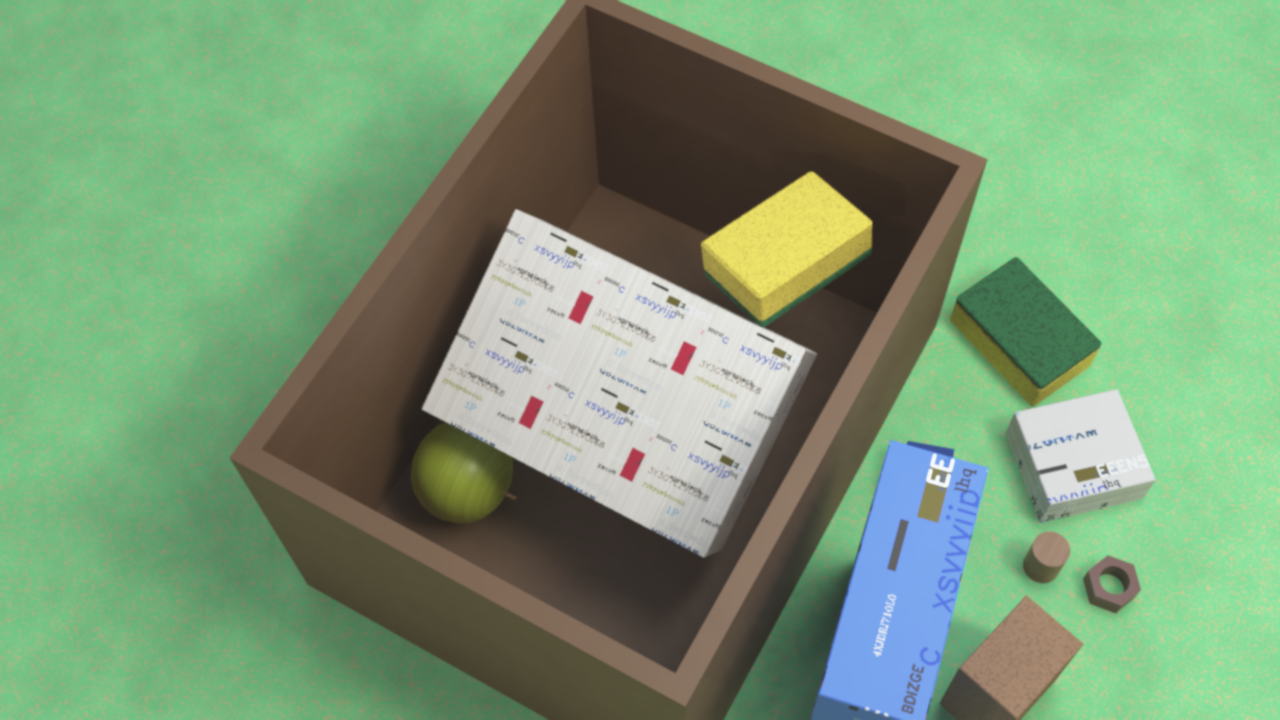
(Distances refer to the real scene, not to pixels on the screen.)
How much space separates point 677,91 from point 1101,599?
45.3cm

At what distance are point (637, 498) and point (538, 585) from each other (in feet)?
0.436

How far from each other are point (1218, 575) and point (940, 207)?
346 mm

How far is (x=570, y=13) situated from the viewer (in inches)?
41.68

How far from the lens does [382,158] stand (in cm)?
127.4

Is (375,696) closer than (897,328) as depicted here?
No

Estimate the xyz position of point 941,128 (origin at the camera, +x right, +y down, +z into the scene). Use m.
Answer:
(0.244, -0.187, 1.277)

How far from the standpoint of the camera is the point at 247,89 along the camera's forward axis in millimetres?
1308

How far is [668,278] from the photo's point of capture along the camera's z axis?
1214mm

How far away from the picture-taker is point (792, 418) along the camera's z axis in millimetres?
1157

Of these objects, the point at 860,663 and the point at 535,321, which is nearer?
the point at 860,663

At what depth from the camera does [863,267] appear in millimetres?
1153

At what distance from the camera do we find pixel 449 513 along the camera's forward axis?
1.081 metres

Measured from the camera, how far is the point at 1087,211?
123.8cm

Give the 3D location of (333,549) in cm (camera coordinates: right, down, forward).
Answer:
(-18.8, 11.6, 97.1)

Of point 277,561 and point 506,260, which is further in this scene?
point 277,561

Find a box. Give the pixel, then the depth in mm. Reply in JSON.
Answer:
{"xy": [618, 383], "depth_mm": 1018}

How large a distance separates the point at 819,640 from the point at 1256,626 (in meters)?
0.299
